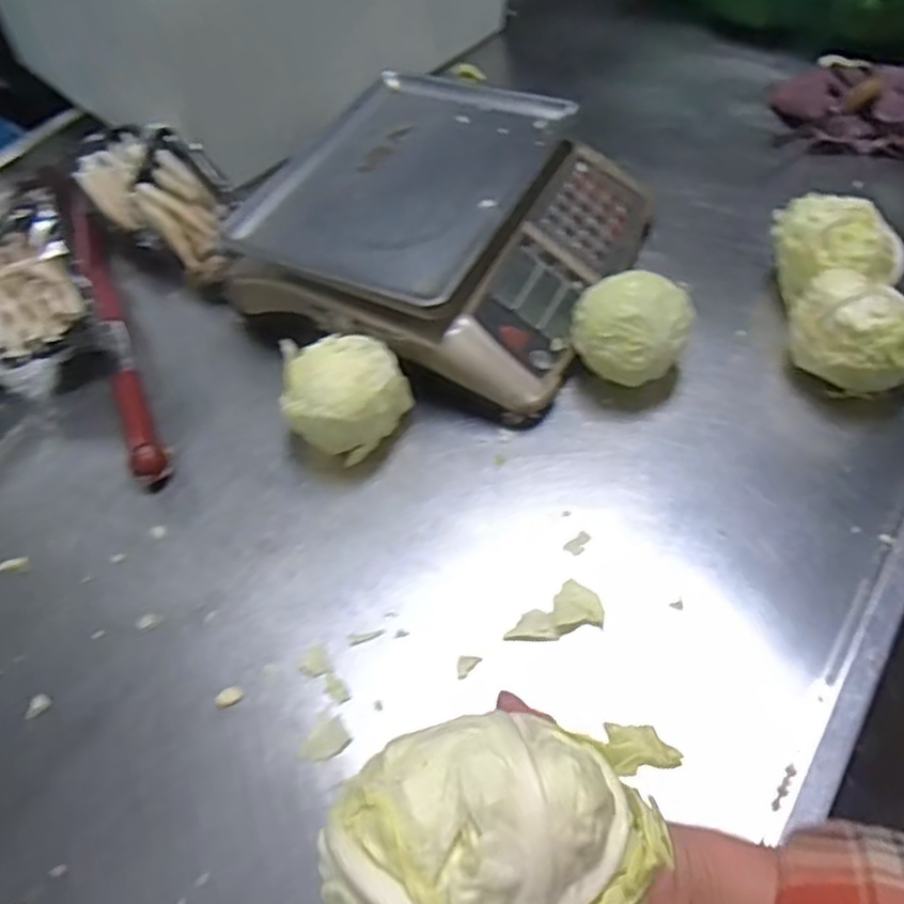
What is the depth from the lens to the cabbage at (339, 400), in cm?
67.9
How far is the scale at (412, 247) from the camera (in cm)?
78.7
